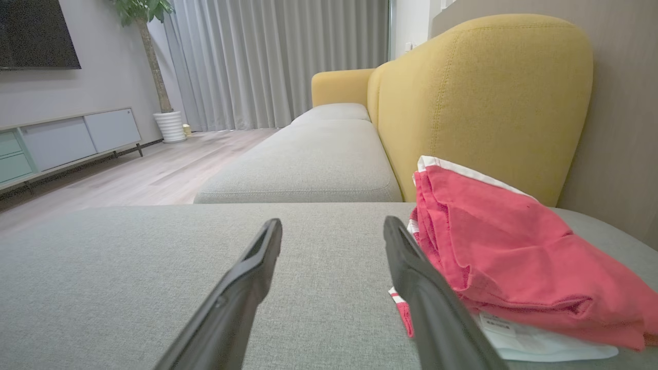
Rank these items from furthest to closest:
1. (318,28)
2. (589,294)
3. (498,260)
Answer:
1. (318,28)
2. (498,260)
3. (589,294)

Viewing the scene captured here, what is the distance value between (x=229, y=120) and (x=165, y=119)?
929 mm

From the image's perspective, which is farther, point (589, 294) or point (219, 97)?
point (219, 97)

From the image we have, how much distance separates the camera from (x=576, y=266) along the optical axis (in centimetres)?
19.9

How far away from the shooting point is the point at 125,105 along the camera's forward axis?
2.775 meters

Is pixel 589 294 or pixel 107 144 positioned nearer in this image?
pixel 589 294

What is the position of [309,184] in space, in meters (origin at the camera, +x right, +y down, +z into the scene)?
(-0.049, -0.052, 0.638)

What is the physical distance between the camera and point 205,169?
6.702 feet

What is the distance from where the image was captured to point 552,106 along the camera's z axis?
44.4 cm

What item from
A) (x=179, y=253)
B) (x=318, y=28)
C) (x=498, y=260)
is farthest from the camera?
(x=318, y=28)

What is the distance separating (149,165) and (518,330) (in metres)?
2.780

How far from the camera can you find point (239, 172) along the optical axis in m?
0.712

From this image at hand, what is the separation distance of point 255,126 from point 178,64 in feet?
4.371

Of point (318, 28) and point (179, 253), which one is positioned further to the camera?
point (318, 28)

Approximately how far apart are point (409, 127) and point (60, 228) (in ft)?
2.455

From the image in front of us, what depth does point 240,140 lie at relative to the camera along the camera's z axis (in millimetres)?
3090

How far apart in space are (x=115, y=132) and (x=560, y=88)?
10.202 ft

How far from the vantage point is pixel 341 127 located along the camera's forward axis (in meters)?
1.216

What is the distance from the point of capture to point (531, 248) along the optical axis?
0.679 ft

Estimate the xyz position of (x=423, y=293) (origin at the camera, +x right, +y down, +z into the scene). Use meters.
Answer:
(0.028, 0.026, 0.074)

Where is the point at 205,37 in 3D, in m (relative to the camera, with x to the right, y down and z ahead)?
(-1.696, -2.313, 3.403)

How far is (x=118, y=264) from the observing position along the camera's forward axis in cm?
31.3

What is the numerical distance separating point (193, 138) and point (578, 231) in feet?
12.806
